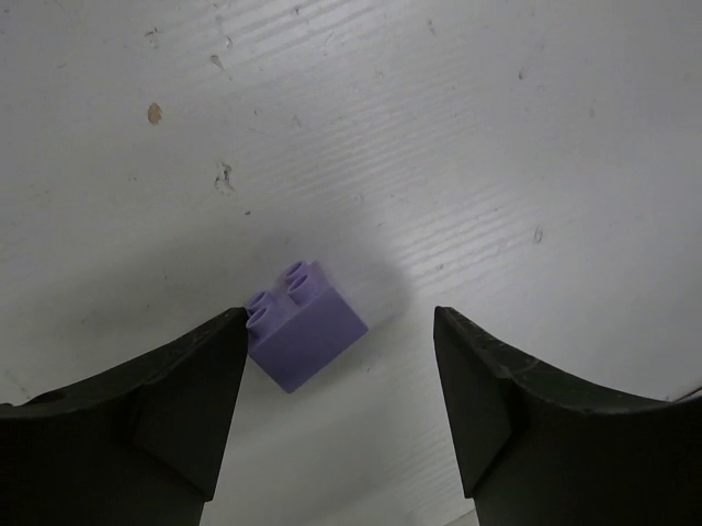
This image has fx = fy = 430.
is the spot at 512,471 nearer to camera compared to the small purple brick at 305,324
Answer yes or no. Yes
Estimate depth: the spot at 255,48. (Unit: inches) 5.1 in
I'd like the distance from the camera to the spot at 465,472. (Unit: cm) 10.6 cm
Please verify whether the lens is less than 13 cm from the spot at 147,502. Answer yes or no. Yes
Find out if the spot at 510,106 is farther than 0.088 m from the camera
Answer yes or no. Yes
